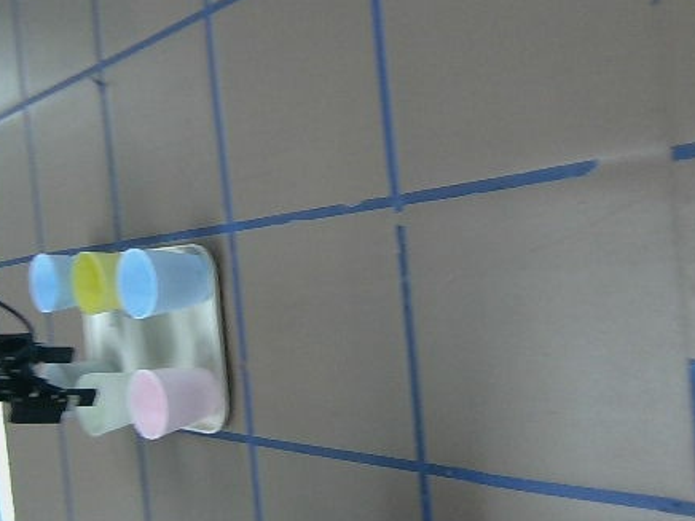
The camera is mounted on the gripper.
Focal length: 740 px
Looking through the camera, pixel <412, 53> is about 63 cm away.
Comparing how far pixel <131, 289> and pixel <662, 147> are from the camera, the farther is pixel <131, 289>.
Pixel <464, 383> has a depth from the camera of 62 cm.
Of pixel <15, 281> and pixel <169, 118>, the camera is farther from pixel <15, 281>.
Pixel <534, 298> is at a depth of 57 cm.
